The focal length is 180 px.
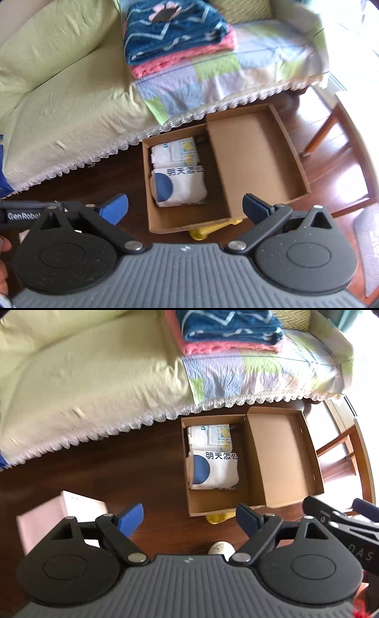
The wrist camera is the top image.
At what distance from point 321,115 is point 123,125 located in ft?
3.494

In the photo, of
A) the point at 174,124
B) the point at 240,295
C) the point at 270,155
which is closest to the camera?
the point at 240,295

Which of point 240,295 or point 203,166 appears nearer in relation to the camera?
point 240,295

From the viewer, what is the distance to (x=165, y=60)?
1.640 feet

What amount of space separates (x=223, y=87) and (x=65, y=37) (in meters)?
0.888

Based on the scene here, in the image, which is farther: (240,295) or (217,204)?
(217,204)

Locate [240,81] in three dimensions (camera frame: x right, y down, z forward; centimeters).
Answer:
(19.3, -29.0, 60.4)

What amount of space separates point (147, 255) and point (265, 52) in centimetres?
72.1

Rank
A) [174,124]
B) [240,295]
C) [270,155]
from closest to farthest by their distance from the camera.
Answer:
[240,295] → [270,155] → [174,124]

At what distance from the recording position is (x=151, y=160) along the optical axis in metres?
0.553

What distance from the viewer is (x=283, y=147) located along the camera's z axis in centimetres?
48.9

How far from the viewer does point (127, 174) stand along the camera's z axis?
0.837m

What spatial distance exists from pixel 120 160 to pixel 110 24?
749 millimetres

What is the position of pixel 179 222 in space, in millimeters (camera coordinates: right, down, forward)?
(-33, 202, 529)

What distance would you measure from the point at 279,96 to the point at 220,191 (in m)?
0.757

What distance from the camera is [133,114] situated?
58.0cm

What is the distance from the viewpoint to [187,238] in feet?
2.185

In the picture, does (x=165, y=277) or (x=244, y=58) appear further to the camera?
(x=244, y=58)

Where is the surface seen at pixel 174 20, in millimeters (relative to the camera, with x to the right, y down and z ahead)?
(-50, -442, 439)

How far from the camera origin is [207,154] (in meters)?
0.576

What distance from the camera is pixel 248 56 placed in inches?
21.32

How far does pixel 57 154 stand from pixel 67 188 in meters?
0.362

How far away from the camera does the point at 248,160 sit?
48.8 cm
